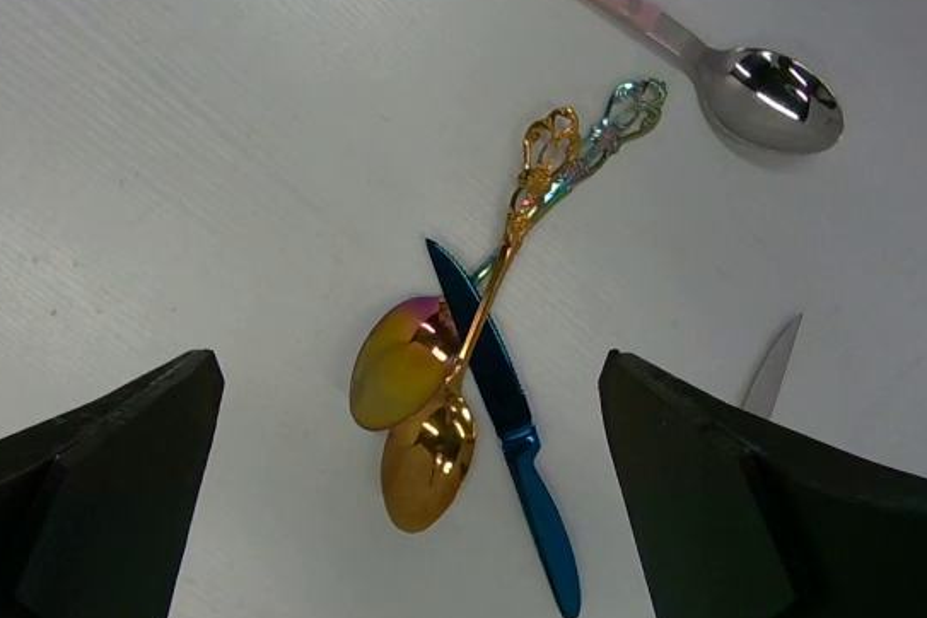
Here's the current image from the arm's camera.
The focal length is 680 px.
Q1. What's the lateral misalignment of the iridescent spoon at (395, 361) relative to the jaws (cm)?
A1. left: 0.5

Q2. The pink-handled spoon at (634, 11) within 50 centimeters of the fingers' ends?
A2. yes

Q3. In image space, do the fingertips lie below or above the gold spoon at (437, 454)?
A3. above

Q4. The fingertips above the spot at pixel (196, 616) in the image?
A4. yes

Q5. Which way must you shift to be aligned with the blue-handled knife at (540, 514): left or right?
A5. right

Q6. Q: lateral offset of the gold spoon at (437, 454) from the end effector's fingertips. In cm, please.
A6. right: 1.4

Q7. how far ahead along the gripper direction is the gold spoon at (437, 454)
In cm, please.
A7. 5.8

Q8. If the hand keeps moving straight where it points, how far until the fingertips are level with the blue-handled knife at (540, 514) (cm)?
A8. 4.8

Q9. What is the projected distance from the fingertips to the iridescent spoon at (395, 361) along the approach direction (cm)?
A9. 8.4

